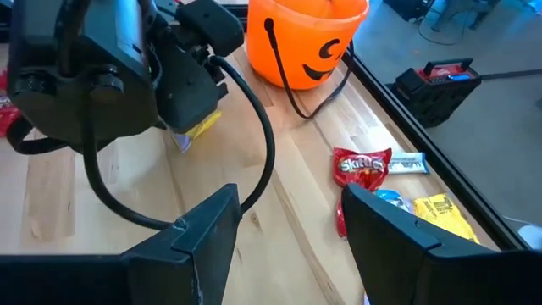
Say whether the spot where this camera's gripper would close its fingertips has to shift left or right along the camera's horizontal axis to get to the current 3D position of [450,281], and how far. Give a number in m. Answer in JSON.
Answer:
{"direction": "right", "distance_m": 0.025}

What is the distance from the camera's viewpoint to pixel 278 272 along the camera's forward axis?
0.27m

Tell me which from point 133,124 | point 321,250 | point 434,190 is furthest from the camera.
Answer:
point 434,190

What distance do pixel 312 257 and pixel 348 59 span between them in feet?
1.25

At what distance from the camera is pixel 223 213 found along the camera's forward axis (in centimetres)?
7.9

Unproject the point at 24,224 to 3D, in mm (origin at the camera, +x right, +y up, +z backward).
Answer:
(-231, -70, -257)

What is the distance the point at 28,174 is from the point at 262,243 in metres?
0.26

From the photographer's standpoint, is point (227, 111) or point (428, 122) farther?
point (428, 122)

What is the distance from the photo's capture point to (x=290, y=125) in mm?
400

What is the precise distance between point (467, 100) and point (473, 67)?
1.916 ft

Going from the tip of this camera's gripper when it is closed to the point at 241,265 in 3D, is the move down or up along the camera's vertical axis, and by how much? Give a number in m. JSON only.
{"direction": "down", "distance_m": 0.095}

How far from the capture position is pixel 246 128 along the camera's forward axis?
0.38 m

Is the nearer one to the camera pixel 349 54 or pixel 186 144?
pixel 186 144

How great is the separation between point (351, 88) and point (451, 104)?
1493 millimetres

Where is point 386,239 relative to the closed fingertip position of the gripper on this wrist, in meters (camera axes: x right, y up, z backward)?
(0.021, -0.006, 0.034)

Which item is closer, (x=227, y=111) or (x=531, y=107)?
(x=227, y=111)

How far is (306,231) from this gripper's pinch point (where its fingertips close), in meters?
0.21

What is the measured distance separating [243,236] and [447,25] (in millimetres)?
3551

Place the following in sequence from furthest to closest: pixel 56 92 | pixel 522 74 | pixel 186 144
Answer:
pixel 522 74, pixel 186 144, pixel 56 92

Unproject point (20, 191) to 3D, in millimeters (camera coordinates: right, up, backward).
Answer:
(-251, -41, -275)

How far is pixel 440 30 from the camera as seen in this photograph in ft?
9.20

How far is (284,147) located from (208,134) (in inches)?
4.05

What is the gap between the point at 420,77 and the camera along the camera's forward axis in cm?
138.0

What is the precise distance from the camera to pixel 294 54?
371 millimetres

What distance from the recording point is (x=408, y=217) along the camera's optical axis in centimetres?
7.7

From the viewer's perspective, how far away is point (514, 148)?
1830mm

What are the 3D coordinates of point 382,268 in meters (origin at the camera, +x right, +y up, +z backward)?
(0.032, -0.034, -0.077)
